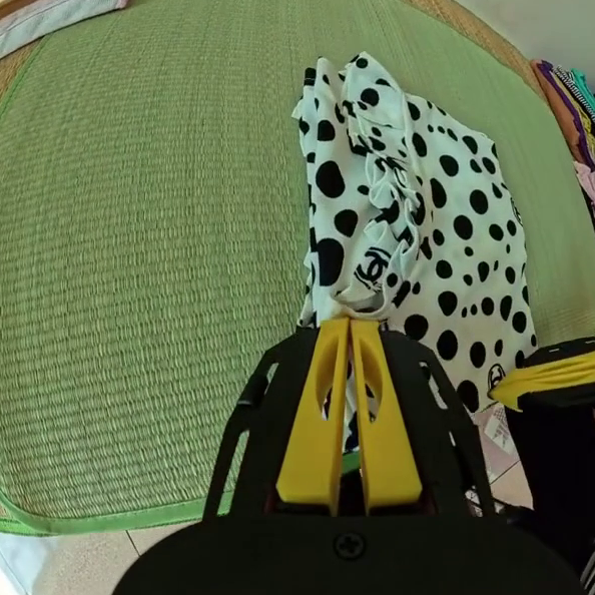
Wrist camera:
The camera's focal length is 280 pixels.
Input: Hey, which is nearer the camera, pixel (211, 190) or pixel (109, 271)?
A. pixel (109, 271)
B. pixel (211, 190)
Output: A. pixel (109, 271)
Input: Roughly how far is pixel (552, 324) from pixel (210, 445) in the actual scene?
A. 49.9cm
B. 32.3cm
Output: A. 49.9cm
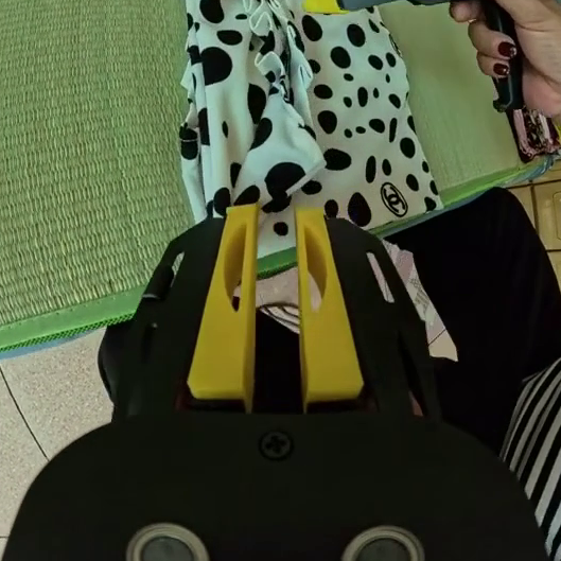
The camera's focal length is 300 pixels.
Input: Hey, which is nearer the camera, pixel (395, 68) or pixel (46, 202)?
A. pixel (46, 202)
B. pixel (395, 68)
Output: A. pixel (46, 202)
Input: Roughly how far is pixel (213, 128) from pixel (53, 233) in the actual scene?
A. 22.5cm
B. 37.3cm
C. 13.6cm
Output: C. 13.6cm
